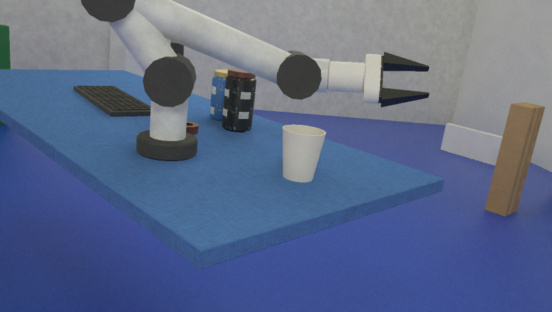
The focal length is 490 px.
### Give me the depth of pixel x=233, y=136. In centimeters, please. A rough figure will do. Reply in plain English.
That's 122cm.

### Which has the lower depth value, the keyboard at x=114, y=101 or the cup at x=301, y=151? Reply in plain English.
The cup is closest.

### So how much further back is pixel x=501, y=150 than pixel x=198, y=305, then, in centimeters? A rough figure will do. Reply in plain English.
108cm farther.

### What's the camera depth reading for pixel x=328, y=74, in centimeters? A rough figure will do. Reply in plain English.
Approximately 103cm.

